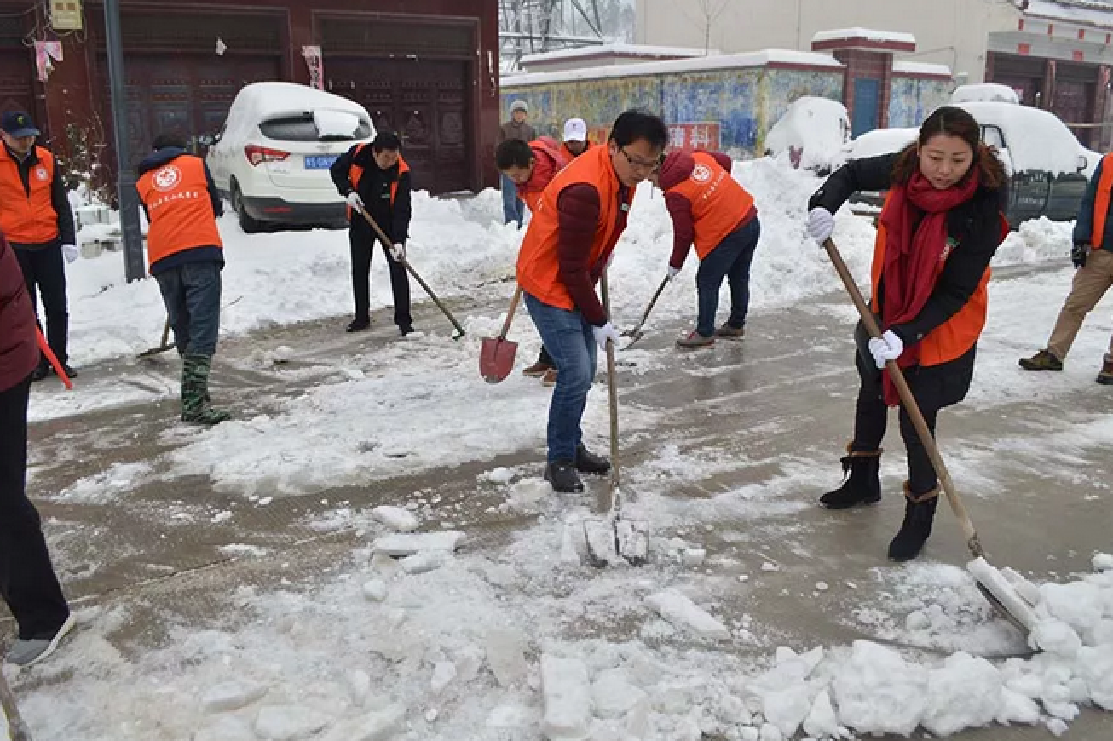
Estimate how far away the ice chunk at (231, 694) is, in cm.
274.2
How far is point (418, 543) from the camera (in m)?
3.71
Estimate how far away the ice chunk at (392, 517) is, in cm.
397.9
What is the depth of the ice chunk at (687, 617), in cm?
321.1
